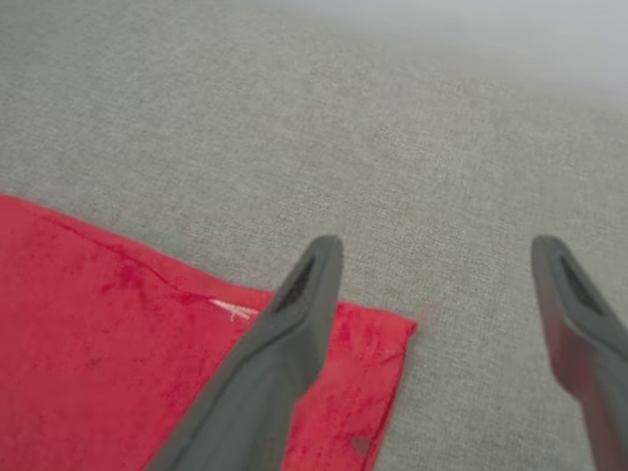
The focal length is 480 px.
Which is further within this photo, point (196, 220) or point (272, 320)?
point (196, 220)

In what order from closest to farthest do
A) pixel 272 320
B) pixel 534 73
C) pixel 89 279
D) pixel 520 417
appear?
1. pixel 272 320
2. pixel 520 417
3. pixel 89 279
4. pixel 534 73

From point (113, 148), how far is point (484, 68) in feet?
1.285

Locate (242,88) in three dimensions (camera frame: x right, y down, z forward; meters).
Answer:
(-0.042, -0.090, 0.306)

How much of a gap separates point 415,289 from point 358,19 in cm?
40.7

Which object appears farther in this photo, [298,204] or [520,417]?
[298,204]

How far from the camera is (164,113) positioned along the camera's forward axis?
0.294m

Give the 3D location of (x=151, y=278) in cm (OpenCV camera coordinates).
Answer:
(-6.6, 1.8, 22.2)

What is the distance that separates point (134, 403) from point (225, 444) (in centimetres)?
15.2

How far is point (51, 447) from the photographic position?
7.78 inches

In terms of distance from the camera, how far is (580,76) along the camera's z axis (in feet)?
1.506

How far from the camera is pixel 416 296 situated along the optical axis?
223 millimetres

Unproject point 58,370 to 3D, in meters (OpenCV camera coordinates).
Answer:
(-0.097, 0.052, 0.212)

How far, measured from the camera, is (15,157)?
0.914ft

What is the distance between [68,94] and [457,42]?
37.0cm

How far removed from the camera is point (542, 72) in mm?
475

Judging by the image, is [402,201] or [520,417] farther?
[402,201]

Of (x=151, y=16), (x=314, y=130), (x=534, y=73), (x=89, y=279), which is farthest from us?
(x=534, y=73)

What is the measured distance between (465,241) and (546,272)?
0.504 feet

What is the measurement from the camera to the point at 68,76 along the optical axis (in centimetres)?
31.3

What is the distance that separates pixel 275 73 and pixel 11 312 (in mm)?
189

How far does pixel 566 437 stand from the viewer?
186 millimetres

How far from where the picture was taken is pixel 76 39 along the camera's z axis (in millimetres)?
336
